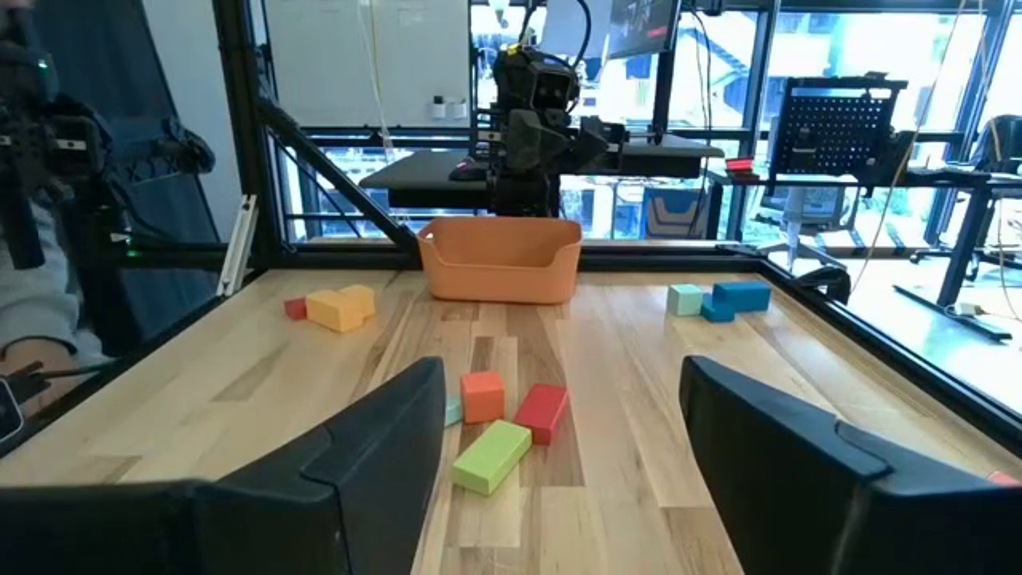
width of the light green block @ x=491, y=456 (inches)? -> It's about 1.2 in across.
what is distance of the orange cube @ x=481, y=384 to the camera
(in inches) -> 16.0 in or so.
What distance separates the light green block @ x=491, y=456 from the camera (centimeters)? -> Close to 34.7 cm.
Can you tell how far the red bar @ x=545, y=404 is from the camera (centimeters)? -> 40.7 cm, roughly.
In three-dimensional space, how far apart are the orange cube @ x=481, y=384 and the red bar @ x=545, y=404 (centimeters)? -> Estimated: 5.3 cm.
